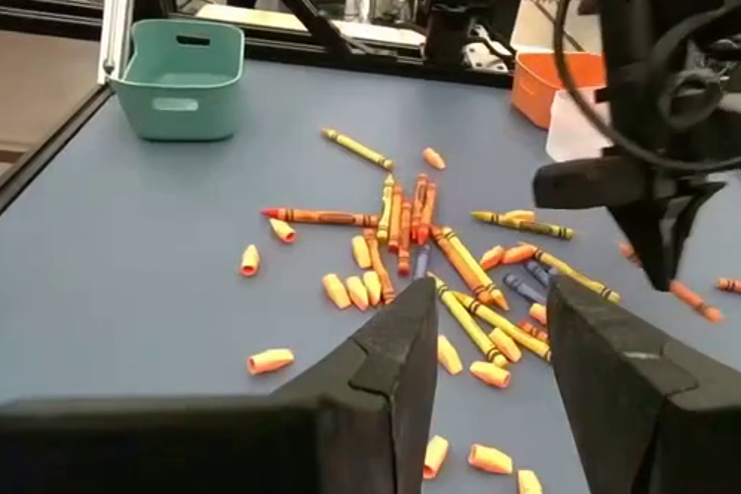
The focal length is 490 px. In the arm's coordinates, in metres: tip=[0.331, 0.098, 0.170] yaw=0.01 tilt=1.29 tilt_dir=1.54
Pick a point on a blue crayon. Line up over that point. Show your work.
Blue crayon: pixel (511, 279)
Spot straight below the gripper: below the image
Offset right in the image ≈ 0.065 m
Offset up in the image ≈ 0.194 m
Image right, in the arm's axes = (cos(yaw), sin(yaw)) = (cos(0.01), sin(0.01)) = (1.000, 0.010)
Image up, in the arm's axes = (-sin(yaw), cos(yaw)) = (-0.010, 1.000)
Move = offset right · image right + offset up · image up = 0.065 · (1.000, 0.010) + 0.194 · (-0.010, 1.000) = (0.063, 0.195) m
New position = tip + move = (0.331, 0.098) + (0.063, 0.195) = (0.394, 0.293) m
Length of the move = √(0.063² + 0.195²) = 0.205 m
Lined up already (within 0.02 m)? 0.205 ≥ 0.02, so no
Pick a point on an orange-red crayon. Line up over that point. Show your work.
Orange-red crayon: pixel (729, 285)
Spot straight below the gripper: below the image
Offset right in the image ≈ 0.259 m
Offset up in the image ≈ 0.220 m
Image right, in the arm's axes = (cos(yaw), sin(yaw)) = (cos(0.01), sin(0.01)) = (1.000, 0.010)
Image up, in the arm's axes = (-sin(yaw), cos(yaw)) = (-0.010, 1.000)
Move = offset right · image right + offset up · image up = 0.259 · (1.000, 0.010) + 0.220 · (-0.010, 1.000) = (0.257, 0.223) m
New position = tip + move = (0.331, 0.098) + (0.257, 0.223) = (0.588, 0.321) m
Length of the move = √(0.257² + 0.223²) = 0.340 m
Lined up already (within 0.02 m)? 0.340 ≥ 0.02, so no
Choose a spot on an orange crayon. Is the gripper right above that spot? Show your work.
Orange crayon: pixel (432, 184)
Spot straight below the gripper: below the image
Offset right in the image ≈ 0.001 m
Offset up in the image ≈ 0.304 m
Image right, in the arm's axes = (cos(yaw), sin(yaw)) = (cos(0.01), sin(0.01)) = (1.000, 0.010)
Image up, in the arm's axes = (-sin(yaw), cos(yaw)) = (-0.010, 1.000)
Move = offset right · image right + offset up · image up = 0.001 · (1.000, 0.010) + 0.304 · (-0.010, 1.000) = (-0.002, 0.304) m
New position = tip + move = (0.331, 0.098) + (-0.002, 0.304) = (0.329, 0.402) m
Length of the move = √((-0.002)² + 0.304²) = 0.304 m
Lined up (within 0.02 m)? 0.304 ≥ 0.02, so no
